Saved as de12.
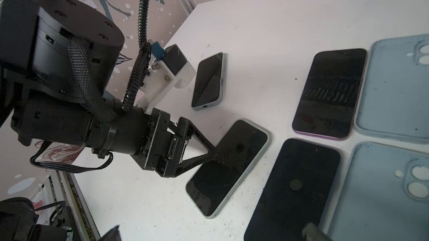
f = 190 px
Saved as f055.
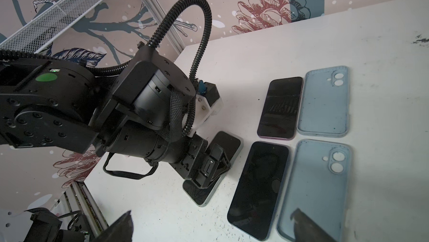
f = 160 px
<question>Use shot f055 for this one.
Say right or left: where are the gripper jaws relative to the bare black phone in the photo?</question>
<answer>left</answer>
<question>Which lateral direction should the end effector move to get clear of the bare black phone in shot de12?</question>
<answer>left</answer>
